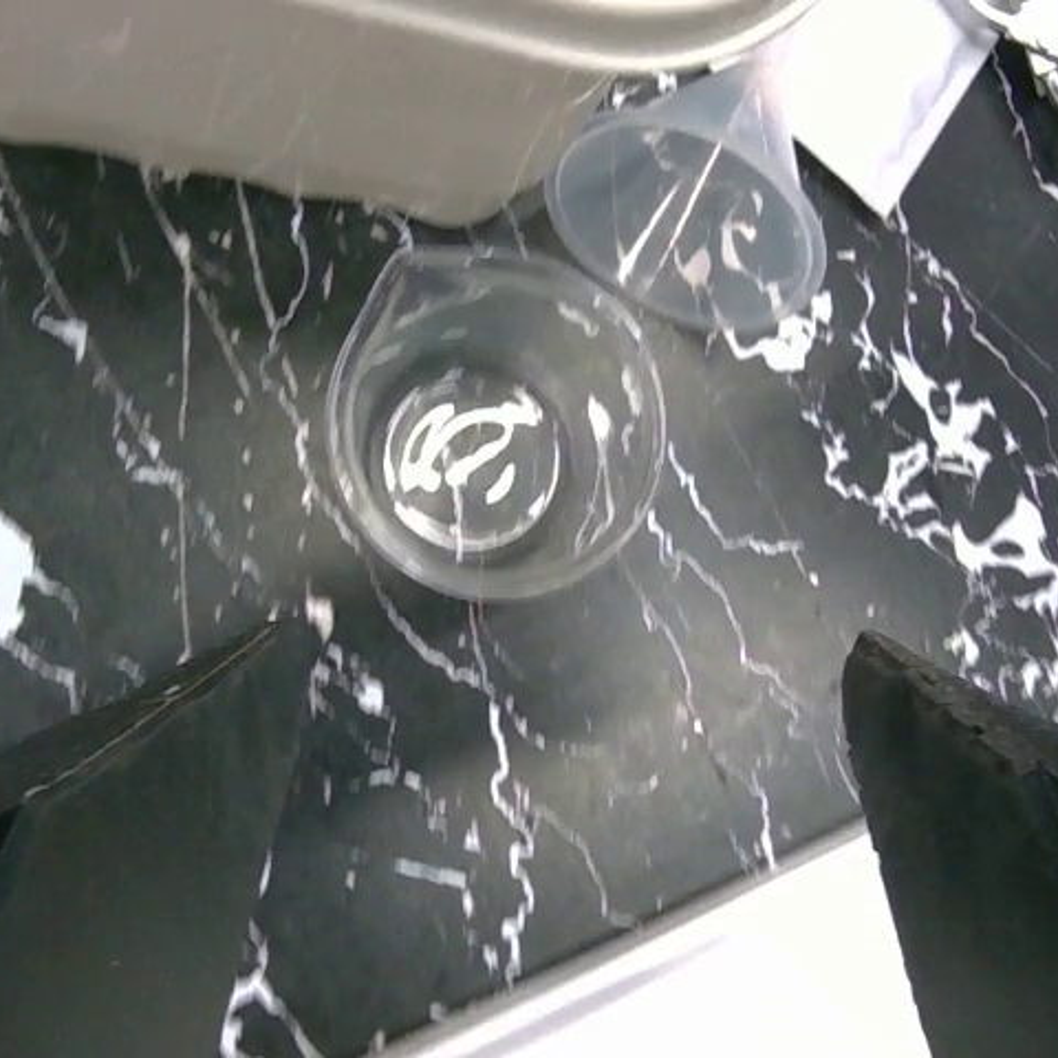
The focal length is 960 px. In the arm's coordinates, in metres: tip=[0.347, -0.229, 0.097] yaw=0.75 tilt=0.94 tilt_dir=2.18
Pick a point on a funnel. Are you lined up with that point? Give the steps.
Funnel: pixel (686, 221)
Spot straight below the gripper: (506, 627)
Offset right in the picture ≈ 0.044 m
Offset up in the picture ≈ 0.100 m
Picture right, in the arm's axes = (cos(yaw), sin(yaw)) = (cos(0.75), sin(0.75)) = (0.732, 0.682)
Picture up, in the arm's axes = (-sin(yaw), cos(yaw)) = (-0.682, 0.732)
Move = offset right * picture right + offset up * picture up = 0.044 * (0.732, 0.682) + 0.100 * (-0.682, 0.732) = (-0.036, 0.103) m
Target = tip + move = (0.347, -0.229) + (-0.036, 0.103) = (0.311, -0.126) m
Length of the move = sqrt((-0.036)^2 + 0.103^2) = 0.109 m
Lined up (within 0.02 m)? 0.109 >= 0.02, so no
